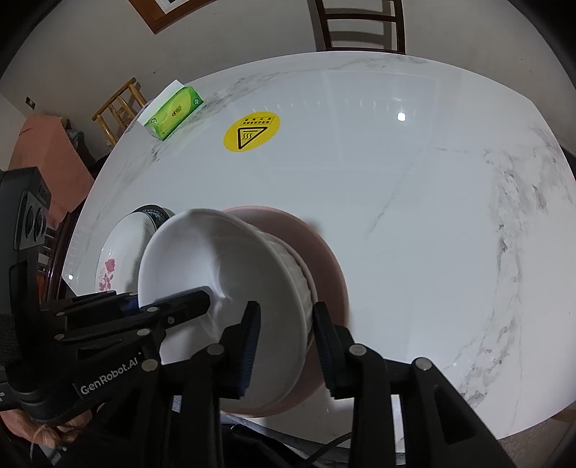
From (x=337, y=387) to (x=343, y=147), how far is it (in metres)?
0.269

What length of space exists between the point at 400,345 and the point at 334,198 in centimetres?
16.7

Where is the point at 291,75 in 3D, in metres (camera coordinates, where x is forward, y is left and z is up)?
(0.357, -0.015, 0.361)

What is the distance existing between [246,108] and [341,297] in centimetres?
38.3

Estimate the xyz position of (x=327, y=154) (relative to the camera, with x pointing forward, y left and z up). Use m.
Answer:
(0.260, -0.055, 0.120)

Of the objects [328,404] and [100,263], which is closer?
[328,404]

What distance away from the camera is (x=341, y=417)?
0.530 ft

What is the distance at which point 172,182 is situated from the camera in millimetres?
333

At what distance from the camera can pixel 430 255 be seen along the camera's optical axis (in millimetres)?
187

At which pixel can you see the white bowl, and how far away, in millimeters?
(229, 288), 164 millimeters

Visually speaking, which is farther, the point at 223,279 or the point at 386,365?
the point at 223,279

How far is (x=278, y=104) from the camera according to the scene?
12.83 inches

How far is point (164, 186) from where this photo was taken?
338mm

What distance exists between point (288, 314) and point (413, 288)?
12.8 centimetres

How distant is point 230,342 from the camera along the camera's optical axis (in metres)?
0.085

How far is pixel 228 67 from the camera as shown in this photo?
2.873 feet

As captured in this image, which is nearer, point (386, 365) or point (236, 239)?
point (386, 365)

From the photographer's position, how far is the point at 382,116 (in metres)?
0.258
